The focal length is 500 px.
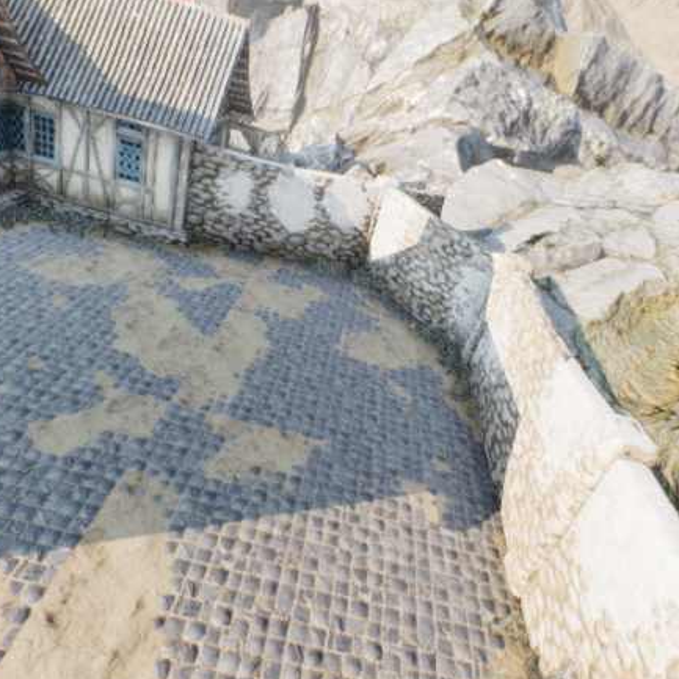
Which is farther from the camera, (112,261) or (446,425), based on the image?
(112,261)

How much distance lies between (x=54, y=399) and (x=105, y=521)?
2856mm

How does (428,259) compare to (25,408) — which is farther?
(428,259)

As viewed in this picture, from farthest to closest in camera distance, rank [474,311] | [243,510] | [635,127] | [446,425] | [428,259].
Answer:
1. [635,127]
2. [428,259]
3. [474,311]
4. [446,425]
5. [243,510]

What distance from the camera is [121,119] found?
13957mm

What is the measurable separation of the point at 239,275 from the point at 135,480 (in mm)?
8016

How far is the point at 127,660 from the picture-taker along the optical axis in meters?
5.95

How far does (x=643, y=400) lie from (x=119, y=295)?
1207 cm

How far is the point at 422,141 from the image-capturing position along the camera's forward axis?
2202 cm

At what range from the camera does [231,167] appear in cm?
1489

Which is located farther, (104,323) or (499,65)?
(499,65)

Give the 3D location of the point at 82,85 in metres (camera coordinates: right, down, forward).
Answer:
(-6.96, -6.91, 13.56)

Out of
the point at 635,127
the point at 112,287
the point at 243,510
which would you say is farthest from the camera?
the point at 635,127

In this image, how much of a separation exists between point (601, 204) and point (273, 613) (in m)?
18.8

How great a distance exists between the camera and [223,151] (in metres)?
14.7

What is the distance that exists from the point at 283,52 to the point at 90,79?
32813mm

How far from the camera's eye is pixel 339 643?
6660 millimetres

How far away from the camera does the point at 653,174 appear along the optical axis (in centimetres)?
2144

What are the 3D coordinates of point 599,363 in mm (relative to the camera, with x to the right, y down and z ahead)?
(5699, 499, 10818)

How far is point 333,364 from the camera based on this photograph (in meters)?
12.1

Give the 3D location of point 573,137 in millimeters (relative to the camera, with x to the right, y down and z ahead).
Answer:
(13079, -11329, 27199)

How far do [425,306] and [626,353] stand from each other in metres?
5.60

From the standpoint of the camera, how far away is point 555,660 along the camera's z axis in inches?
260
